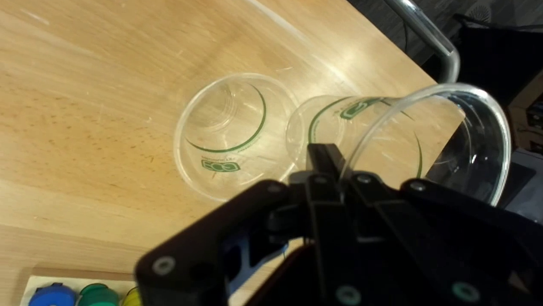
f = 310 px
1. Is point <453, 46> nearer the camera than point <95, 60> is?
no
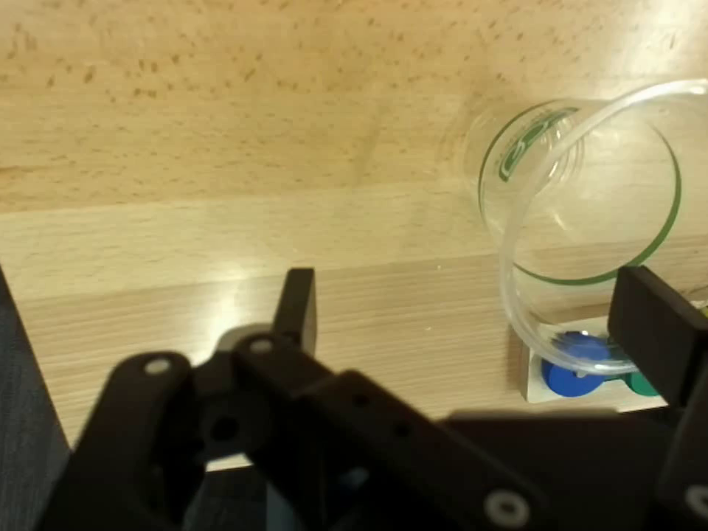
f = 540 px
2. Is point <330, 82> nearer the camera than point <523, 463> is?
no
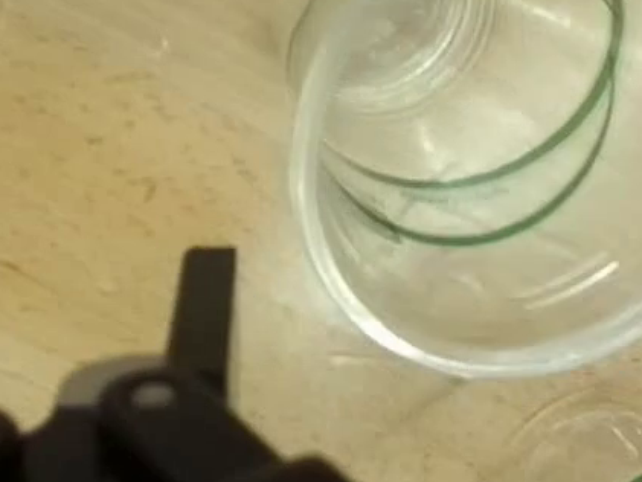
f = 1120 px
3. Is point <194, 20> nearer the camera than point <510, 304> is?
yes
